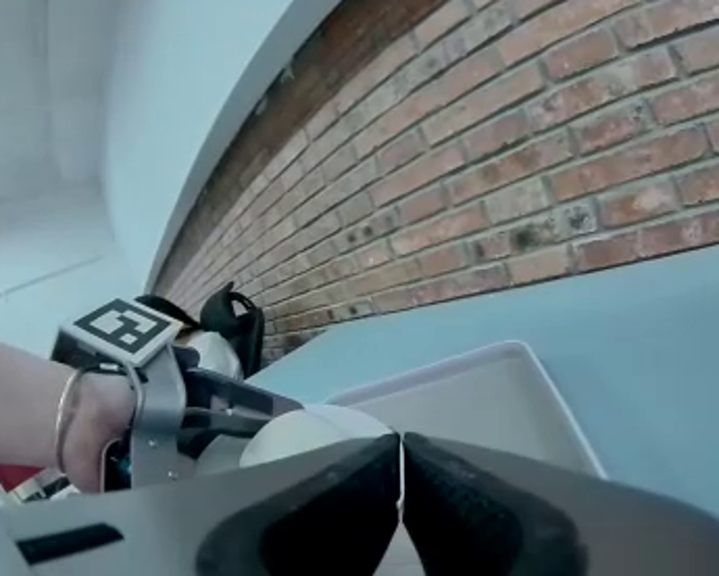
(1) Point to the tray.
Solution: (490, 376)
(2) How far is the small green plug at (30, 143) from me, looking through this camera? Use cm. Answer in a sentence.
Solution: I can't find the small green plug in this picture.
